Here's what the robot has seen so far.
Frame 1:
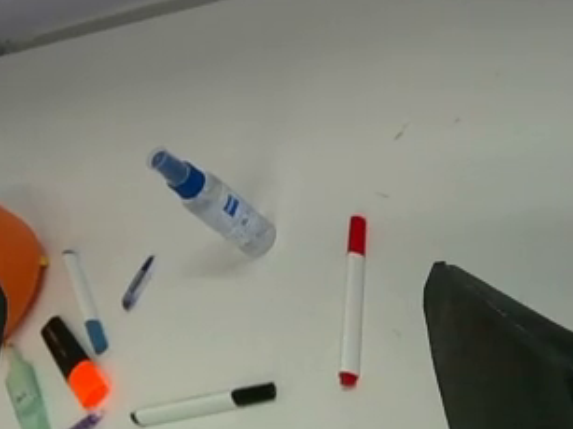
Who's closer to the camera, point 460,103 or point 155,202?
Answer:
Point 460,103
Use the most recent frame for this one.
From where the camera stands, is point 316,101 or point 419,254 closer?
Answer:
Point 419,254
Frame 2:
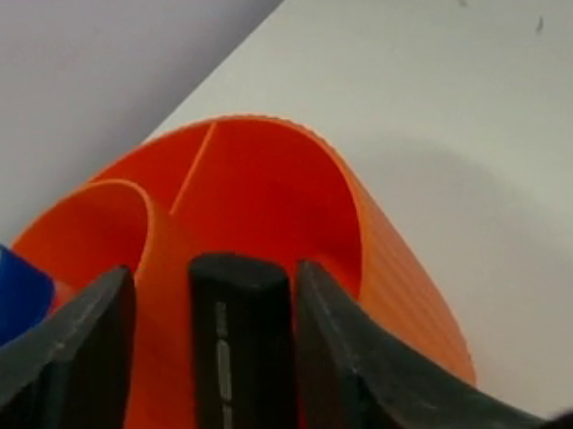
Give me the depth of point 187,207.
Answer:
21.6 cm
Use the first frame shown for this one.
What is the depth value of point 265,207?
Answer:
59.5 cm
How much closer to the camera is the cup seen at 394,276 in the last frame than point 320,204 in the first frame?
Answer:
40.1 cm
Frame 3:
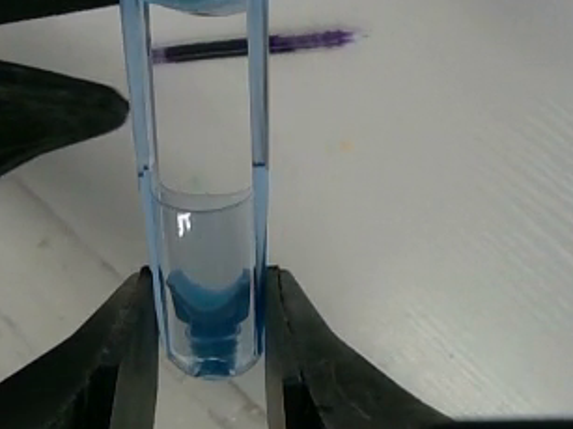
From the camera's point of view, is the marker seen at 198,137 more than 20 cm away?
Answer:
Yes
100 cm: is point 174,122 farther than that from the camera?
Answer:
No
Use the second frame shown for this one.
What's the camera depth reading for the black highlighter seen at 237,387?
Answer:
14.6 cm
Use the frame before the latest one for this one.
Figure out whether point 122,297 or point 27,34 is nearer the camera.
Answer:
Point 122,297
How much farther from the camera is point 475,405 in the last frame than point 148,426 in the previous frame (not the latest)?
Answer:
20.7 cm
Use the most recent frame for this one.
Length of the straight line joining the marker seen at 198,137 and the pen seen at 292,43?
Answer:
7.2 cm
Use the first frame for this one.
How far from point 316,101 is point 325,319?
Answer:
19.6 cm
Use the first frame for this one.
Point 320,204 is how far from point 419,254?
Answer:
9.5 cm
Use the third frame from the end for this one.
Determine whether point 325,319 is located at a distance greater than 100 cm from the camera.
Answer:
No
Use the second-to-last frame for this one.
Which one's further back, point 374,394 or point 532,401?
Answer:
Point 532,401
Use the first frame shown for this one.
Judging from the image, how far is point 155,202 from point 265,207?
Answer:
12.4 cm
